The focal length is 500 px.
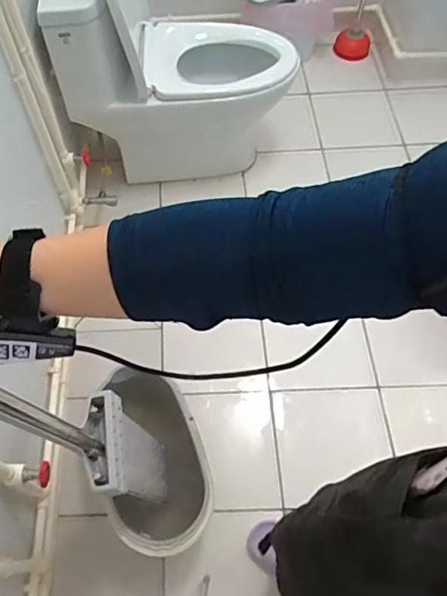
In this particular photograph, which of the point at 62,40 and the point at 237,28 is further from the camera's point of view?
the point at 237,28

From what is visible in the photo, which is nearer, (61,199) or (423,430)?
(423,430)

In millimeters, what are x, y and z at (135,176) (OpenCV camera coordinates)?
(-314, -436, 1751)

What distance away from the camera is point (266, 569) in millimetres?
1293

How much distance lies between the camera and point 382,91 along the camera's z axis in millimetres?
2016

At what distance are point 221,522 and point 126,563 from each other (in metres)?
0.275

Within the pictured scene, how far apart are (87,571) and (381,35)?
7.593 ft

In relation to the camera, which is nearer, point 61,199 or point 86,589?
point 86,589

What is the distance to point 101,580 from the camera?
1285mm

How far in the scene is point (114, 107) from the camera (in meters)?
1.437

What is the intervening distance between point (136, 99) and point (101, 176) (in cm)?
36.3

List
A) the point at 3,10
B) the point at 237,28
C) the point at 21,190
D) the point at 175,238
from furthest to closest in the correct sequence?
the point at 237,28 → the point at 21,190 → the point at 3,10 → the point at 175,238

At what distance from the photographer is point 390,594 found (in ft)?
1.531

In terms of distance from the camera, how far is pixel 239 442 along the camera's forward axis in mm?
1411

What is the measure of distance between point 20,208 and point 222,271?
118.0cm

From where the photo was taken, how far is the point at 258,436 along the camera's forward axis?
142.0cm

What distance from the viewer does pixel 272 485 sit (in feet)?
4.551

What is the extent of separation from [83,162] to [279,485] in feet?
3.593

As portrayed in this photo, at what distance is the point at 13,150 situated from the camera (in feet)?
4.022

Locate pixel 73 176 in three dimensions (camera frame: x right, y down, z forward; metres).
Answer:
(-0.461, -0.374, 1.486)

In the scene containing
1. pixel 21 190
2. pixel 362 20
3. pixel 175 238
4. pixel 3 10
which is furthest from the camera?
pixel 362 20

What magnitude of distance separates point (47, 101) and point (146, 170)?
516 mm

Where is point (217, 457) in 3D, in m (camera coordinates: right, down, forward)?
(-0.021, 0.426, 1.386)
